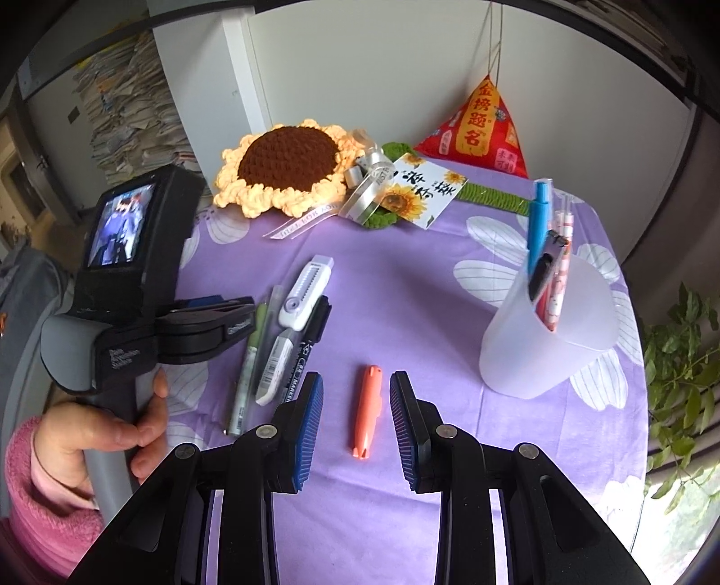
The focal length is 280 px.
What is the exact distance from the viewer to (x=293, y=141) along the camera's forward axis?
274 millimetres

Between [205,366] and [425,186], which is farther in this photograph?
[425,186]

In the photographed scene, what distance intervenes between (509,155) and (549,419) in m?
0.390

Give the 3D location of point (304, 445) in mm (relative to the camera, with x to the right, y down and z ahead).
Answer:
(-17, 43, 79)

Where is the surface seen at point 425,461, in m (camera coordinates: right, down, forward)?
(0.020, 0.045, 0.071)

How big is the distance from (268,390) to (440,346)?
5.34 inches

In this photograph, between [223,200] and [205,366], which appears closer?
[205,366]

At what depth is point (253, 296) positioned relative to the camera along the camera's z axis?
253 mm

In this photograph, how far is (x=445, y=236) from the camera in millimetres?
276

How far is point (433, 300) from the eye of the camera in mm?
236

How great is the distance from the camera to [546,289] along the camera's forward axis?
14.7 centimetres

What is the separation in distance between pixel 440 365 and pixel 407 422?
12.9 centimetres

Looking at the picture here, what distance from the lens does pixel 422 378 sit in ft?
0.653

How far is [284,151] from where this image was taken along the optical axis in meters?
0.273

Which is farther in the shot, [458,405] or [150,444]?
[458,405]

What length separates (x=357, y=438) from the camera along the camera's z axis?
17.0cm

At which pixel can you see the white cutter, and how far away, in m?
(306, 290), 0.237 m

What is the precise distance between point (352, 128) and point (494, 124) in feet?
1.082

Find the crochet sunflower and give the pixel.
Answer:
[288,162]

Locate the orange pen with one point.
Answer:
[367, 411]

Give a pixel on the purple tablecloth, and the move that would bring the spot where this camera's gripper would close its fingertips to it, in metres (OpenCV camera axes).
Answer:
(405, 288), offset (0.042, -0.054, 0.116)
